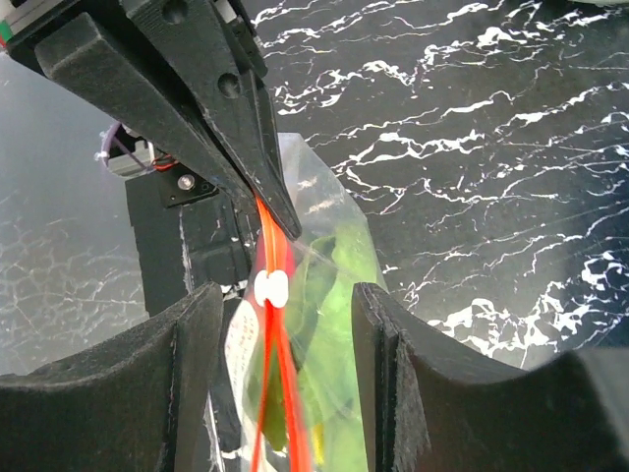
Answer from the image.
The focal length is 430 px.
What's the depth of the spot at pixel (x=20, y=215) in this frame?
a: 0.872m b: 0.524m
Answer: b: 0.524m
The spot at pixel (x=582, y=94) is how far from the camera?
a: 1.417m b: 0.833m c: 0.490m
Answer: c: 0.490m
Has the spot at pixel (x=375, y=22) got more than 0.3m of space between it and the camera?
a: Yes b: No
Answer: a: Yes
What is the distance between the camera and the spot at pixel (x=70, y=375)?
a: 0.127m b: 0.245m c: 0.066m
Answer: c: 0.066m
